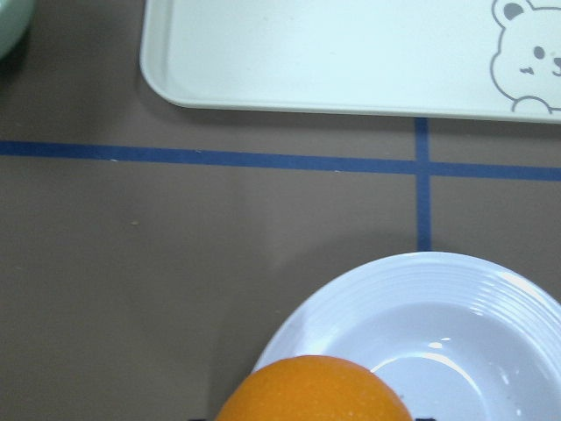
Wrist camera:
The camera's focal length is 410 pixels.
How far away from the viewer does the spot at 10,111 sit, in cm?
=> The depth is 27.0 cm.
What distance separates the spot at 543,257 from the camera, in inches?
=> It's about 10.9 in away.
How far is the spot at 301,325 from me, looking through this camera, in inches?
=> It's 9.1 in away.
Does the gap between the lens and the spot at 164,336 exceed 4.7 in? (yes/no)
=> Yes
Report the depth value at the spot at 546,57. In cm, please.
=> 30.3 cm, roughly.
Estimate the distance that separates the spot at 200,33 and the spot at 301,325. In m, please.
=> Around 0.210 m, point to point.
